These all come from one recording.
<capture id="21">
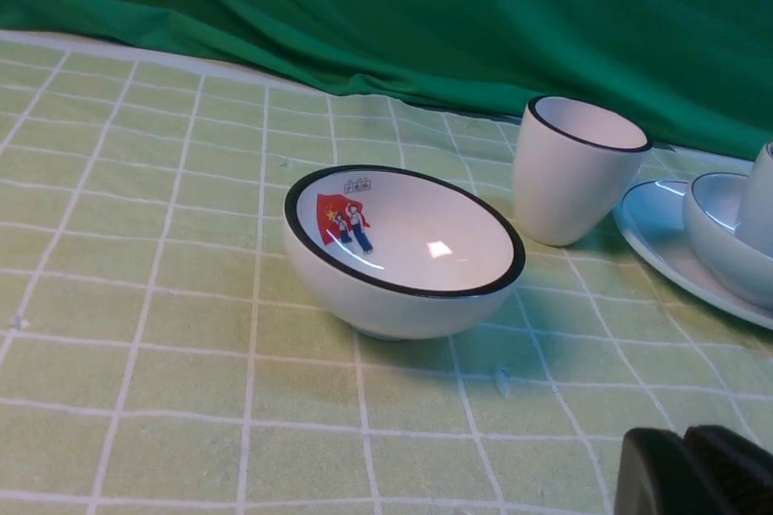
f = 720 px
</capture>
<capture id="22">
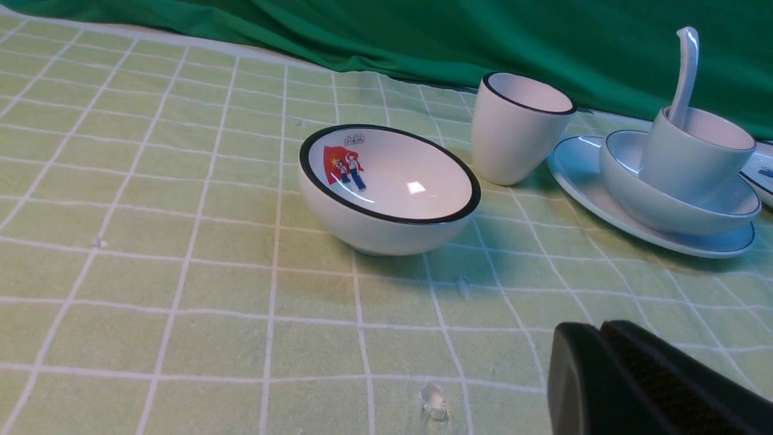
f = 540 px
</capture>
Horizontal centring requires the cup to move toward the left.
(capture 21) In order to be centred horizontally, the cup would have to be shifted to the left.
